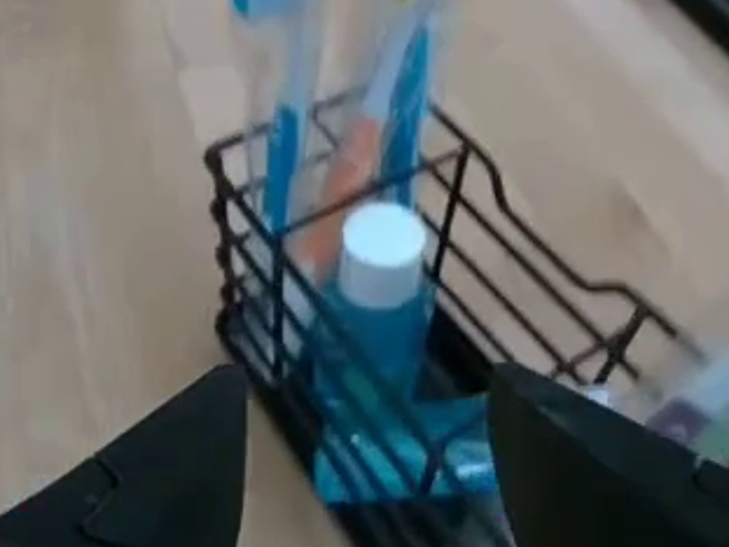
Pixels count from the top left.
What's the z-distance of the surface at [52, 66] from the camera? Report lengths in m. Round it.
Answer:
about 0.40 m
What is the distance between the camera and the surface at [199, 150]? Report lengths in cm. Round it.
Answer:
about 37 cm
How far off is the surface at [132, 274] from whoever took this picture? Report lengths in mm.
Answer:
about 315 mm
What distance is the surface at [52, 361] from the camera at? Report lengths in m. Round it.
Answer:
about 0.29 m
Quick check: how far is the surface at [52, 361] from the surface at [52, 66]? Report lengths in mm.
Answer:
about 192 mm
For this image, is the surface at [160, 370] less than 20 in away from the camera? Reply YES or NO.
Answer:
YES
